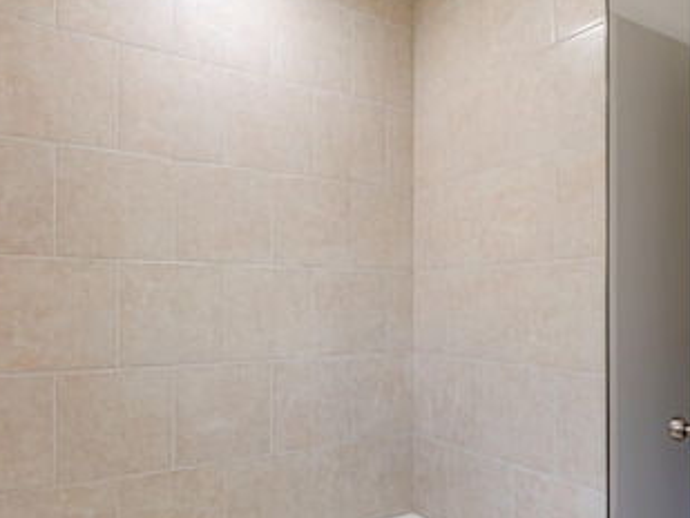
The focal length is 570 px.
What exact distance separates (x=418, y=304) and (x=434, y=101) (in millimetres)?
762

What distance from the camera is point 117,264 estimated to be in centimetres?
167

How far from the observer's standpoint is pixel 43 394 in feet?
5.07

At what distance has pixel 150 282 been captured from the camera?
172 cm

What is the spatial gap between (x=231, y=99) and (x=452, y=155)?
0.78 m

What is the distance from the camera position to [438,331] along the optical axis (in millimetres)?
2094

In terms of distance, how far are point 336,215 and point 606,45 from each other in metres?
0.97

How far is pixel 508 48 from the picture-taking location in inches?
74.3

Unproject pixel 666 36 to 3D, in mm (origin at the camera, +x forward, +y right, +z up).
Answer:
(1739, 946, 640)

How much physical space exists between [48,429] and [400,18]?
6.22ft

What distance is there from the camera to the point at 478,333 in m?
1.91

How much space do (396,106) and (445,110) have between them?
21cm

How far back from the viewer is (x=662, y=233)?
5.50 ft

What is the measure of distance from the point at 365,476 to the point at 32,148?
4.92 ft

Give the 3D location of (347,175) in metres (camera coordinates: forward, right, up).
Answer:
(2.11, 0.01, 0.29)

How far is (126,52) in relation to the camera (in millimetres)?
1742

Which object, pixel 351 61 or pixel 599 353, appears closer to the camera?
pixel 599 353

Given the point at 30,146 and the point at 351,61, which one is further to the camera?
the point at 351,61

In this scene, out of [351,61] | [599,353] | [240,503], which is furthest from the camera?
[351,61]

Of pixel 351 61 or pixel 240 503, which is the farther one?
pixel 351 61

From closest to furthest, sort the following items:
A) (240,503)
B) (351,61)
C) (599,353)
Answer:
(599,353)
(240,503)
(351,61)

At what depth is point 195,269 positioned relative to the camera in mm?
1790

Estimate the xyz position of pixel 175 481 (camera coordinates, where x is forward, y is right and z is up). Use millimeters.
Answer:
(1696, -519, -687)
